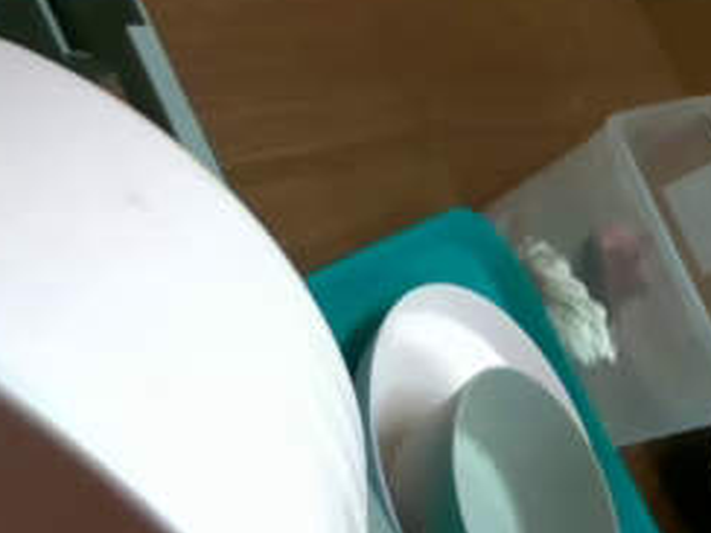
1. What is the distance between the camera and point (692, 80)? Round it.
roughly 112 centimeters
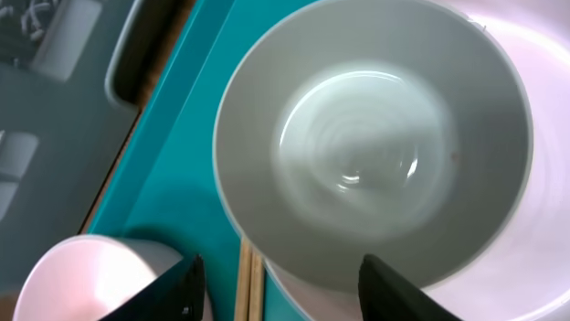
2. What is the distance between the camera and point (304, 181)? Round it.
roughly 17 centimeters
